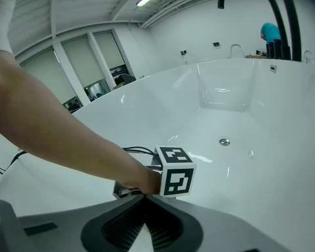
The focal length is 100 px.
From where the picture was taken, the fitting near column 223, row 142 is about 56 centimeters away.
Measured from the camera, the farther of the point at column 230, row 176 and the point at column 215, row 72 is the point at column 215, row 72.
As far as I can tell, the point at column 116, row 114 is 48 centimeters from the camera.
Of the point at column 84, row 111 and the point at column 106, row 56, the more distant from the viewpoint is the point at column 106, row 56.
From the lens, the point at column 196, row 172 is about 44 centimeters away.
In the real scene, the point at column 230, row 176 and the fitting near column 223, row 142 are separated by 25 centimeters, point to point.
Measured from the camera, the point at column 175, row 95 is 79 centimeters away.
The distance separating the point at column 215, row 72 and the point at column 106, row 56 is roughly 308 centimeters.
